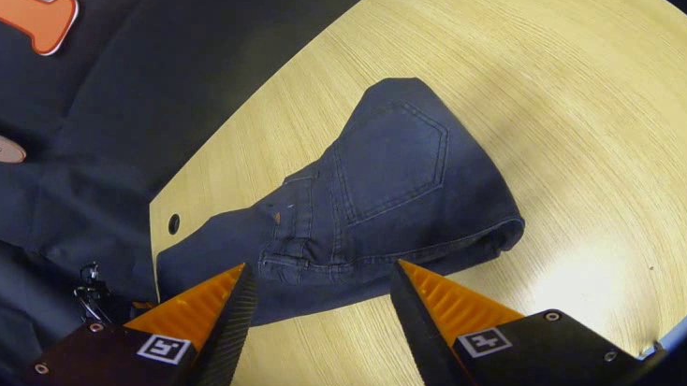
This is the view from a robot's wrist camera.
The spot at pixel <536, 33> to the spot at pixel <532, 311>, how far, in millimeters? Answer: Around 351 mm.
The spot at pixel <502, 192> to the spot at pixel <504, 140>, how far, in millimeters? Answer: Around 80 mm.
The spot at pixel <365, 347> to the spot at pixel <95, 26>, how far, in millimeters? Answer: Around 606 mm.
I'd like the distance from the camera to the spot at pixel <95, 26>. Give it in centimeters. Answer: Around 24.4 cm.
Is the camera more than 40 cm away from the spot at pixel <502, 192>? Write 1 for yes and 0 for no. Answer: 0
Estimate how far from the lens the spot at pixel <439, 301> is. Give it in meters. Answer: Around 0.112 m.
